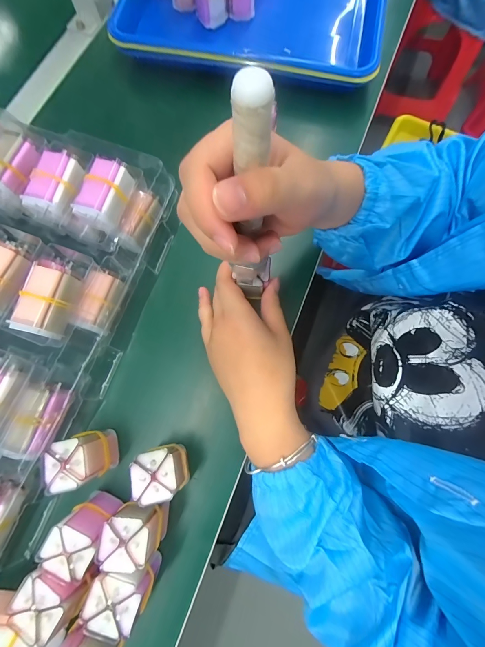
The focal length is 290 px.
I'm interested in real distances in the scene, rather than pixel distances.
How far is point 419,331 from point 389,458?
0.095m

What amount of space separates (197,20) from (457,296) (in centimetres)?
47.2

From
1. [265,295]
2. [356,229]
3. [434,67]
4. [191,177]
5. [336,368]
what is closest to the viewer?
[191,177]

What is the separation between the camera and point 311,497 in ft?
0.715

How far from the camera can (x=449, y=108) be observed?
112.7cm

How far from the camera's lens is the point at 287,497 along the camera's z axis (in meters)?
0.214

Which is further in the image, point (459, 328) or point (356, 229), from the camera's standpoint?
point (356, 229)

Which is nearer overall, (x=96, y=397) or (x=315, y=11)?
(x=96, y=397)

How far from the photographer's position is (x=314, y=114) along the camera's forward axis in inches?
16.15

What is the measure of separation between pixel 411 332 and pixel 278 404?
11.7 centimetres

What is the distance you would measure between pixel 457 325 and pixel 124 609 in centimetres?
28.6

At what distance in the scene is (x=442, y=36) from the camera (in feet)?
3.797

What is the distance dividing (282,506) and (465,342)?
0.170 meters

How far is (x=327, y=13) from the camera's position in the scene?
1.326 feet

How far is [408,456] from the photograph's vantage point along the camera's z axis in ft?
0.583

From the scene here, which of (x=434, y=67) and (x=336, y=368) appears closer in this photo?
(x=336, y=368)

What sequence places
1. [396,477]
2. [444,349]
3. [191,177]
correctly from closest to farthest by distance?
[191,177] → [396,477] → [444,349]

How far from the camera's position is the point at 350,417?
12.69 inches

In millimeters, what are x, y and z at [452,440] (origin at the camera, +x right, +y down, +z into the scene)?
(133, 74, 184)

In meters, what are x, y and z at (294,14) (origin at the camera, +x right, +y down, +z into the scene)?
(0.072, -0.430, 0.403)

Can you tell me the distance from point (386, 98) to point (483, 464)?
140.2cm

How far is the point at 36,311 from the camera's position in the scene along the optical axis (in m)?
0.233

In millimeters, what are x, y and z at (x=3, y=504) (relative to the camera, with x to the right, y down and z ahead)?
(-192, 145, 233)
